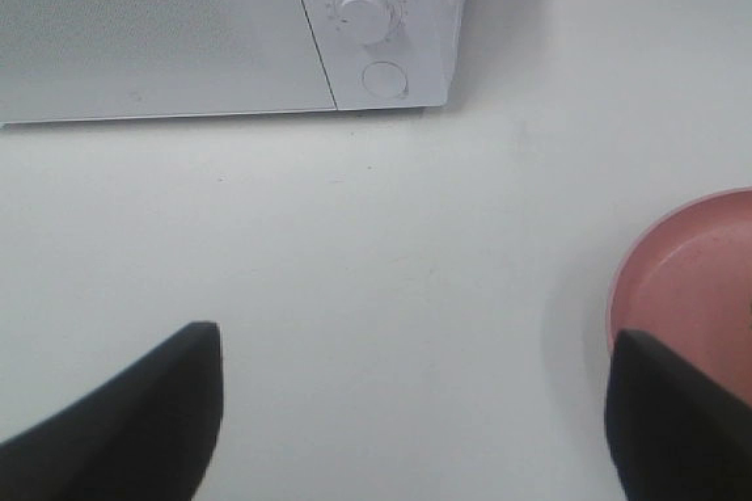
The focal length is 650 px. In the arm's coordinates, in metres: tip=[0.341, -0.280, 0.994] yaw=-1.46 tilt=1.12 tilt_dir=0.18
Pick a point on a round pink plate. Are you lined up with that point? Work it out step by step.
Round pink plate: pixel (688, 293)
Where the gripper would land if lowered straight down: below the picture
Gap right in the picture ≈ 0.128 m
Gap up in the picture ≈ 0.160 m
Picture right, in the arm's axes = (cos(yaw), sin(yaw)) = (cos(-1.46), sin(-1.46)) = (0.111, -0.994)
Picture up, in the arm's axes = (-sin(yaw), cos(yaw)) = (0.994, 0.111)
Move = gap right × picture right + gap up × picture up = 0.128 × (0.111, -0.994) + 0.160 × (0.994, 0.111) = (0.173, -0.109) m
Goal = tip + move = (0.341, -0.280) + (0.173, -0.109) = (0.514, -0.389) m
Length of the move = √(0.173² + (-0.109)²) = 0.204 m
Lined up (within 0.02 m)? 0.204 ≥ 0.02, so no
